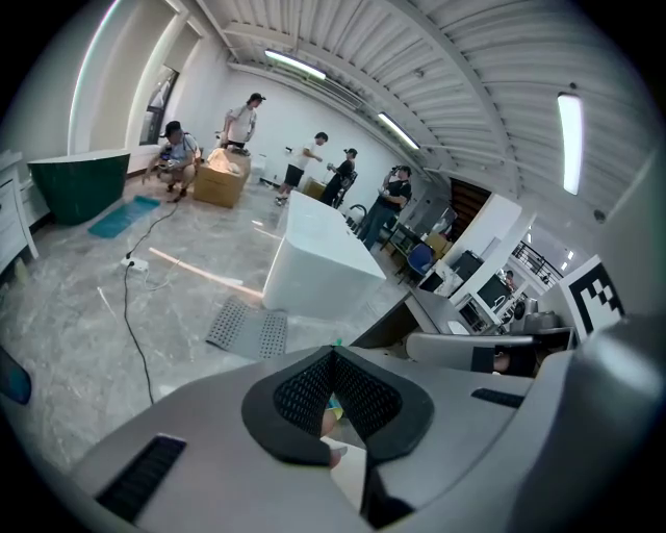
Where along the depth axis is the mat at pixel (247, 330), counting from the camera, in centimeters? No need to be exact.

87 cm.

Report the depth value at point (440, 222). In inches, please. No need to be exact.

It's 133 in away.

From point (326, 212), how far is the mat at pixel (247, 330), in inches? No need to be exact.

56 in

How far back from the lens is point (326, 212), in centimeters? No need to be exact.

I'd estimate 175 cm.

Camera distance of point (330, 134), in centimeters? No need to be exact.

Somewhere near 323 cm.

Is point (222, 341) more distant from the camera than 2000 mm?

no

